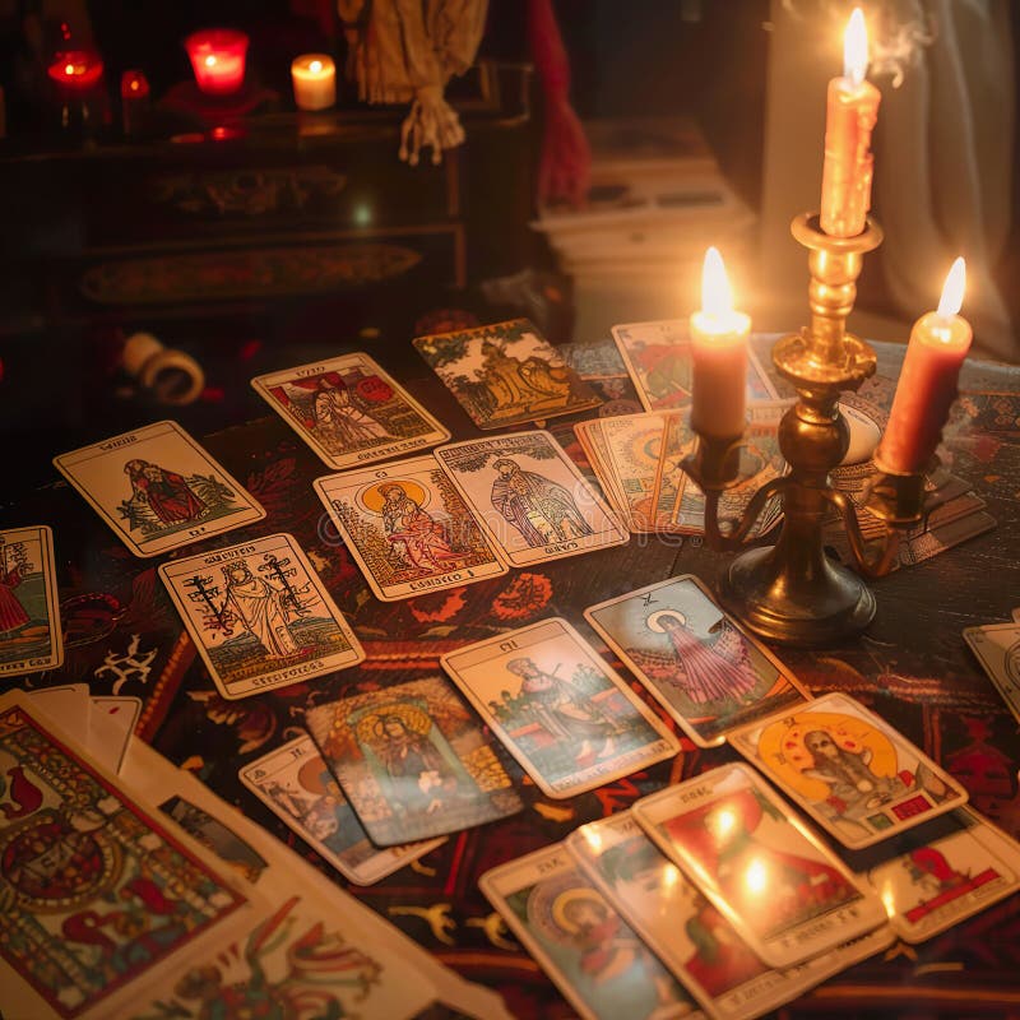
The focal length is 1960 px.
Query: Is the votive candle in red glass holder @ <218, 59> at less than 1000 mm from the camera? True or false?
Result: False.
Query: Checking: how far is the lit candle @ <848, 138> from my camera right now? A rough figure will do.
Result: Around 881 mm.
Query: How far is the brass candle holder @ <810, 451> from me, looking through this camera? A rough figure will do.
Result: Around 977 mm.
